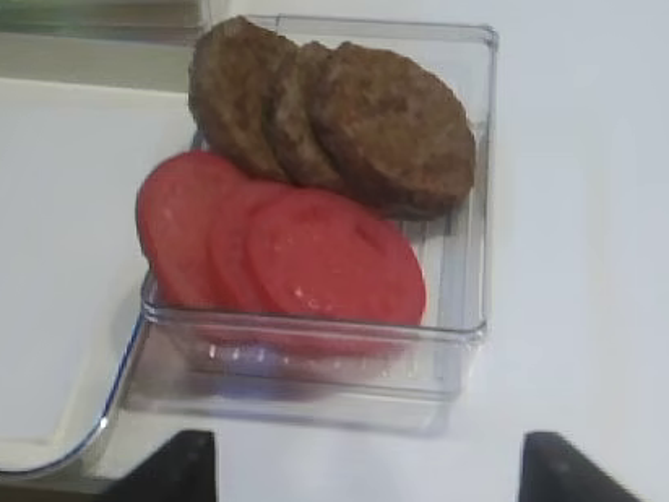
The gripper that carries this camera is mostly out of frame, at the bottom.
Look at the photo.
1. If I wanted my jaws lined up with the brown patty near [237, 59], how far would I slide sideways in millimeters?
Left 59 mm.
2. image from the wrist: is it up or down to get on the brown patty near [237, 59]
Up.
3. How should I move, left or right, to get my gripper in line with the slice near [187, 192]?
Left.
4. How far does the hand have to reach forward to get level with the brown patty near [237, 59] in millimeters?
288 mm.
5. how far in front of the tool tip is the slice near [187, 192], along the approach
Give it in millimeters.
217 mm.
